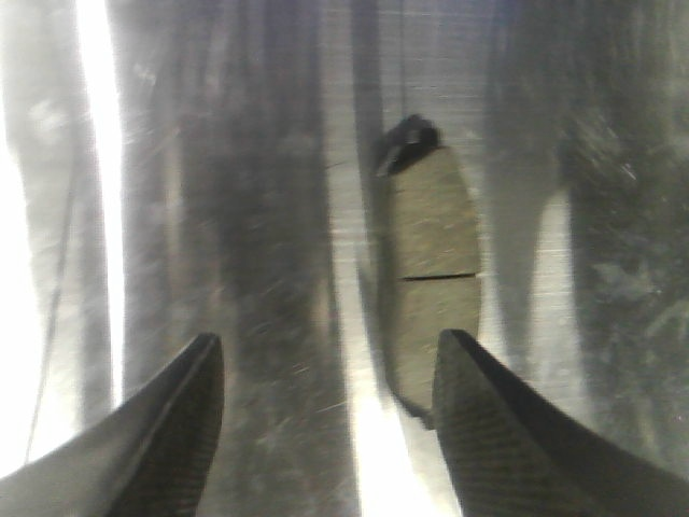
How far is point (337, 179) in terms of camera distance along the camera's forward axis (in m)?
0.211

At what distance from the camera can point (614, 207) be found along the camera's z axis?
0.231 m

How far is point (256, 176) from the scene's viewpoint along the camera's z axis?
20.5 centimetres

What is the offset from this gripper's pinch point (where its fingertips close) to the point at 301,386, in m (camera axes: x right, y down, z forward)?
(-0.012, 0.030, 0.090)

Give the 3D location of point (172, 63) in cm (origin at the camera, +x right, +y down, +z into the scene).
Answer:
(-5.9, -6.4, 20.0)

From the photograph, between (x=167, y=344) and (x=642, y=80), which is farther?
(x=642, y=80)

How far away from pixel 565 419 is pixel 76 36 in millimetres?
197

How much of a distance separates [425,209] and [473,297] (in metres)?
0.040

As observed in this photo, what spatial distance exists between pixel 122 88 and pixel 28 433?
5.14 inches

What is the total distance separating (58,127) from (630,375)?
9.99 inches

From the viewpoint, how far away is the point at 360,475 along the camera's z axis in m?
0.216

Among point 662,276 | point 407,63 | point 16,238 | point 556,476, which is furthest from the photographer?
point 662,276

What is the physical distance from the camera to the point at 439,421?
0.116 m

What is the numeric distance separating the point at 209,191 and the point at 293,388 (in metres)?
0.084

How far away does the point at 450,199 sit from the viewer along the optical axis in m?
0.210

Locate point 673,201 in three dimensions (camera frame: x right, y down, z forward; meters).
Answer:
(0.151, -0.015, 0.236)

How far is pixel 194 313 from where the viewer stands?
0.668ft

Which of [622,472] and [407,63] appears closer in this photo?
[622,472]

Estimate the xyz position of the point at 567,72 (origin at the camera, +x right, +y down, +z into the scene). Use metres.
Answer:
(0.099, -0.069, 0.225)

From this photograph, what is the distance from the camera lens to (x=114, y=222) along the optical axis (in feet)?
0.649

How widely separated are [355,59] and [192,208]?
8.6 centimetres

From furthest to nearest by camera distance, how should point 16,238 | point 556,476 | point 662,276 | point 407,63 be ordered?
point 662,276
point 407,63
point 16,238
point 556,476

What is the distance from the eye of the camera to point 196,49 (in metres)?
0.201

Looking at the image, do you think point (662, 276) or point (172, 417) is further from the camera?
point (662, 276)

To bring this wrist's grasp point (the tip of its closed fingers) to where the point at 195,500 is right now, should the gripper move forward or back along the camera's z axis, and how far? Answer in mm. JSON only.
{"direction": "back", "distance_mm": 22}

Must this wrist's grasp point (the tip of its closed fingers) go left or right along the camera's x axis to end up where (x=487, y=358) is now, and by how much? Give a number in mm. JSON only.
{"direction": "right", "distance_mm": 30}

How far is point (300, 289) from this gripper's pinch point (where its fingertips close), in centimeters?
9.0
